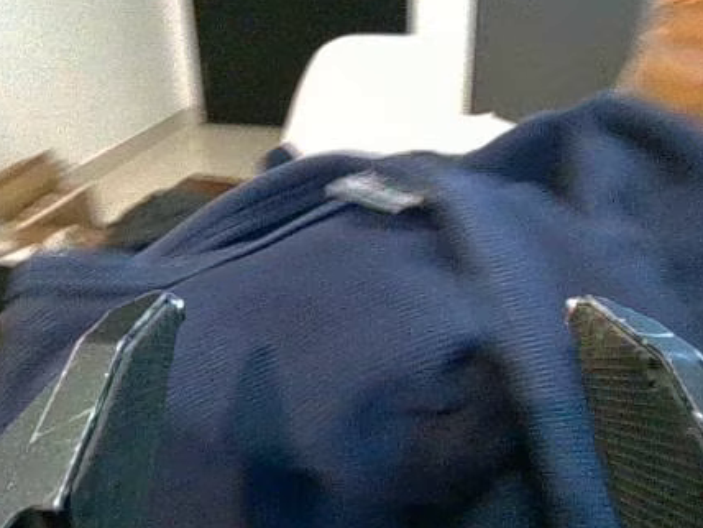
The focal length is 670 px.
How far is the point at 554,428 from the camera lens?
0.110 m

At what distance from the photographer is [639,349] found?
0.300 ft

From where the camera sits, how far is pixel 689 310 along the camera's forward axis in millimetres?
142

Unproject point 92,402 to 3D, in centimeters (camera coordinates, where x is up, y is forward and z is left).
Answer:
(-1.6, 7.8, 3.0)

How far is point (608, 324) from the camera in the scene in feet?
0.333

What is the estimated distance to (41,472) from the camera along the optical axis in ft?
0.229

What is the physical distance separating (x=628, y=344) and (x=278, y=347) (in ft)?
0.233

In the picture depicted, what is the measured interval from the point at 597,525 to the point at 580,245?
2.48 inches

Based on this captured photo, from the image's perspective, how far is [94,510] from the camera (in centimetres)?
7.3

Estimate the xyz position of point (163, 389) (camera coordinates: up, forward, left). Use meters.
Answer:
(-0.019, 0.101, 0.028)

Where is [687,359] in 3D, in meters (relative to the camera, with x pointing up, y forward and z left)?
(-0.012, 0.088, -0.043)

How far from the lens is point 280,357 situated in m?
0.139

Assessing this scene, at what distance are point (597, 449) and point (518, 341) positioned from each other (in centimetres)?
2.7

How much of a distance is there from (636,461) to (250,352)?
7.8 centimetres

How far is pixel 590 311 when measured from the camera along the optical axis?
0.108 metres

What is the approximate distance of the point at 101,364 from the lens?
3.28 inches

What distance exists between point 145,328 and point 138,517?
0.081 feet
